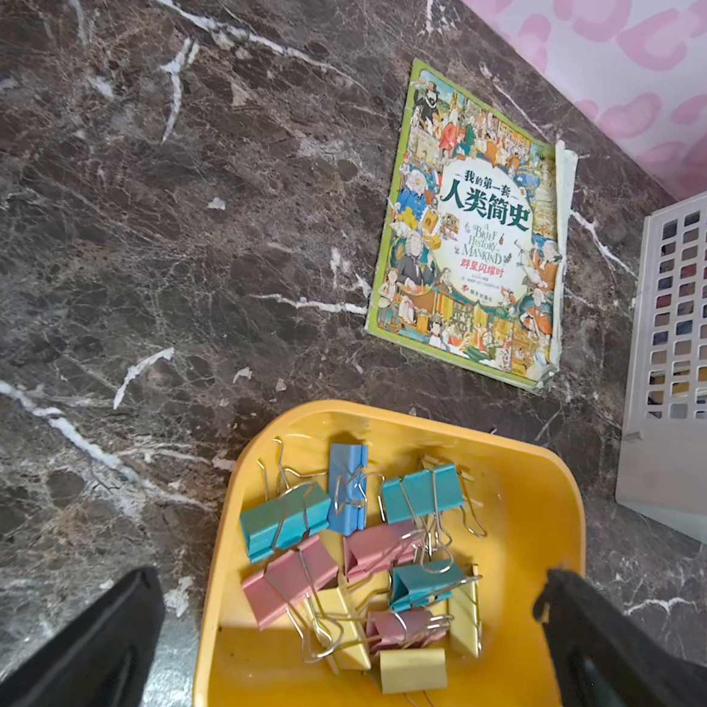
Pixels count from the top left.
Input: If someone viewed this photo upside down, would the teal binder clip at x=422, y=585 look lower than the picture book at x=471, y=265 to them?
[A] no
[B] yes
Output: A
Input: If the teal binder clip were removed, would the number of items to the right of the gripper, from the camera's view, go down?
[A] no
[B] yes
Output: B
Input: Is a rightward sweep from the image centre the one that risks meeting the picture book?
[A] no
[B] yes
Output: B
Input: Hit the picture book sideways toward the farthest side edge of the frame. Which way is that, right or left?
[A] right
[B] left
Output: B
Input: With respect to the teal binder clip, does a rightward slide of the gripper in the camera image move it away from it or toward it?
[A] away from it
[B] toward it
Output: B
